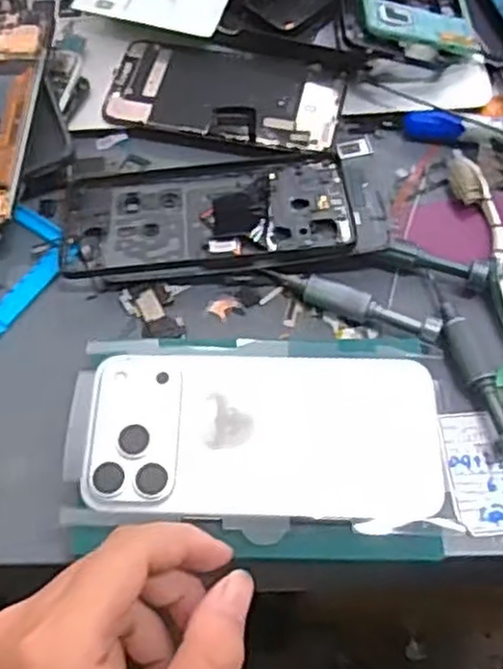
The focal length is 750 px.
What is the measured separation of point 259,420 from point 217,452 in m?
0.024

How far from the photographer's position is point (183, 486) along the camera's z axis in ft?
1.099

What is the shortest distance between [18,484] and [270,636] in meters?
0.676

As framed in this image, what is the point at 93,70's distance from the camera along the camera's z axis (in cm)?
47.1

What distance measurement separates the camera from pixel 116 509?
1.097 ft

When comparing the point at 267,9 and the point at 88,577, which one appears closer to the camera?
the point at 88,577

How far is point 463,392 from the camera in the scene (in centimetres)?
38.4

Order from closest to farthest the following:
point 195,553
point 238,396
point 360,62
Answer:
point 195,553, point 238,396, point 360,62

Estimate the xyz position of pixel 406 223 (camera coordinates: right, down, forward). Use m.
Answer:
(0.089, -0.064, 0.432)

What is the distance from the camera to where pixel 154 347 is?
14.41 inches

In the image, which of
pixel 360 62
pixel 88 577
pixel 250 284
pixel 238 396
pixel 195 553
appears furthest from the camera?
pixel 360 62

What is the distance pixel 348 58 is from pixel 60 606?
36.1 cm

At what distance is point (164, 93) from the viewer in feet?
1.522

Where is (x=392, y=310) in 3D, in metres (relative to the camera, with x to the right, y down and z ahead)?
(0.074, -0.013, 0.394)

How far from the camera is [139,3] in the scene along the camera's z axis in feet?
1.571

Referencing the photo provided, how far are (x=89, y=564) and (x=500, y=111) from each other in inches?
14.41

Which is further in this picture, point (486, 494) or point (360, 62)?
point (360, 62)

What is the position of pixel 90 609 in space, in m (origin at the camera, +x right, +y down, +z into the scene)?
(-0.058, 0.099, 0.272)

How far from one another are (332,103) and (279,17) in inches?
2.90

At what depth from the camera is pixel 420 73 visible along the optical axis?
47.7 centimetres

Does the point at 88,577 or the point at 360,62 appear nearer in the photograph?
the point at 88,577

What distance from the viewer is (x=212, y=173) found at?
1.470 ft

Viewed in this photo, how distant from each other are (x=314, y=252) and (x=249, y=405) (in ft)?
0.335
